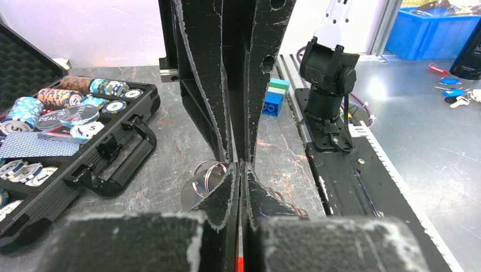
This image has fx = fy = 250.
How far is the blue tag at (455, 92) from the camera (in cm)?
52.5
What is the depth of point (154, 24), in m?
0.650
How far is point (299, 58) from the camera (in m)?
0.683
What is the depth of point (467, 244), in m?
0.301
